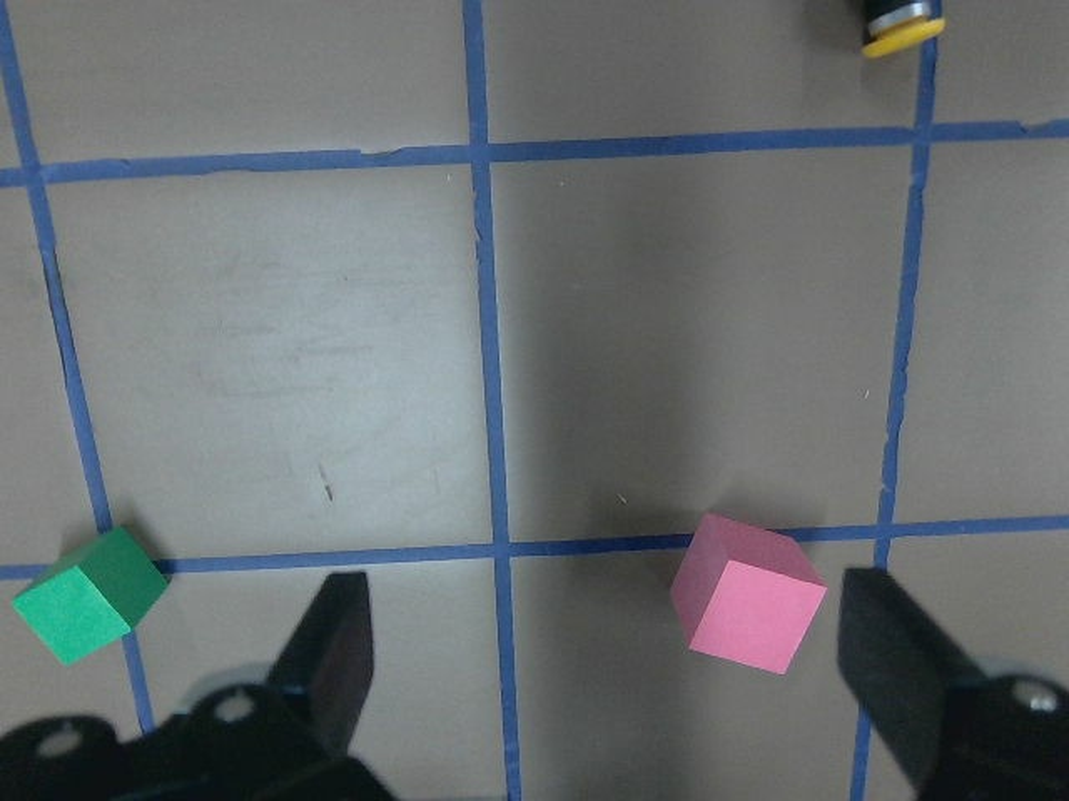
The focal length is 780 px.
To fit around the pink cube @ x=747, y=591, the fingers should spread 83 millimeters.
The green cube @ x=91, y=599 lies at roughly 434 millimeters from the camera.
